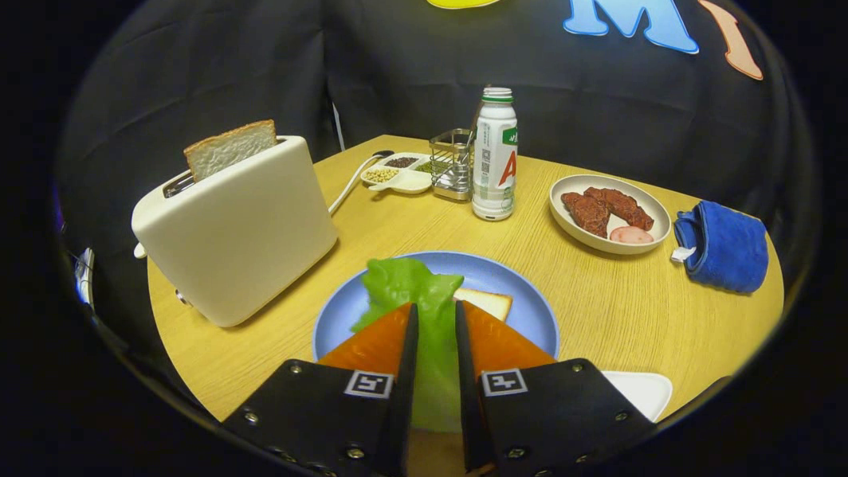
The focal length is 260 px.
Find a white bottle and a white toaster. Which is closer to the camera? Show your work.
White bottle: at (493, 179), depth ≈ 34.9 cm
White toaster: at (234, 231), depth ≈ 19.6 cm
Depths: 19.6 < 34.9
Closer: white toaster
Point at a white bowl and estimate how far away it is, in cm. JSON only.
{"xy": [575, 183], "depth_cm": 42.5}
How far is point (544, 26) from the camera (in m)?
0.455
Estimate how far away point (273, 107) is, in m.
0.762
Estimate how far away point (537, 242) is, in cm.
33.4
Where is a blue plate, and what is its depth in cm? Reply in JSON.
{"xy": [489, 277], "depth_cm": 25.8}
